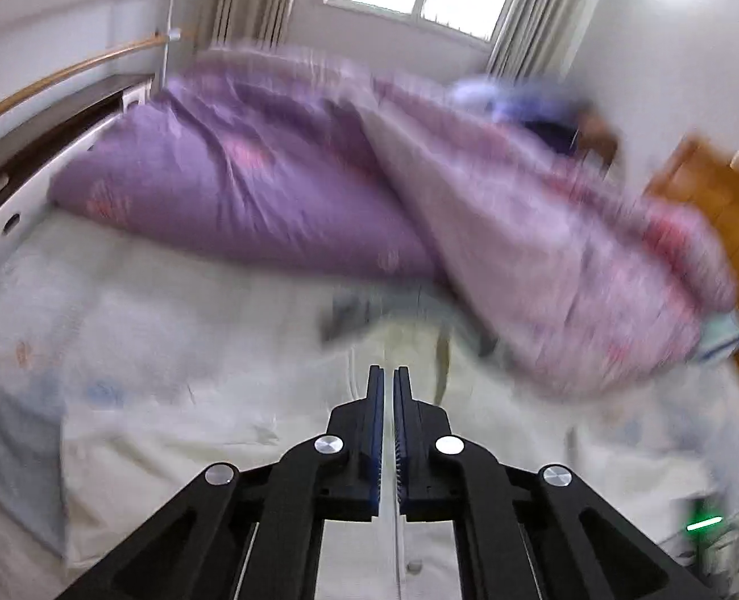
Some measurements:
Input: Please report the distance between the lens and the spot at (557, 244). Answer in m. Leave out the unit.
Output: 0.516
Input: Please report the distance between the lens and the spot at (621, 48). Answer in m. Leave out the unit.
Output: 1.450
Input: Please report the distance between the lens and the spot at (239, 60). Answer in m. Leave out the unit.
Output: 0.758
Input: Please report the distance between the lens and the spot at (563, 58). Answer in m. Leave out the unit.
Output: 2.000
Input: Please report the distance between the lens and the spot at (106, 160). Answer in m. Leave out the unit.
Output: 0.440
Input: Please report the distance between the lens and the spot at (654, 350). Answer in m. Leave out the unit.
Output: 0.471
